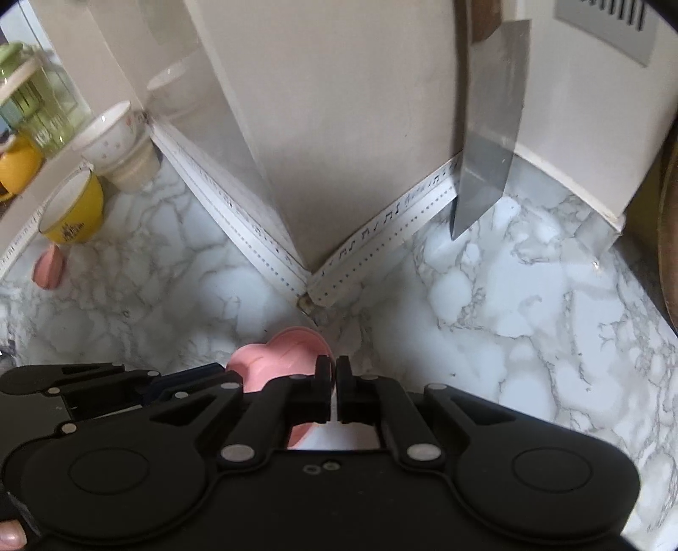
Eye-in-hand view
For the point at (354,543) versus the point at (355,236), closer to the camera is the point at (354,543).
As for the point at (484,340) and the point at (484,54), the farther away is the point at (484,340).
Looking through the camera, the point at (463,258) is about 27.3 cm away.
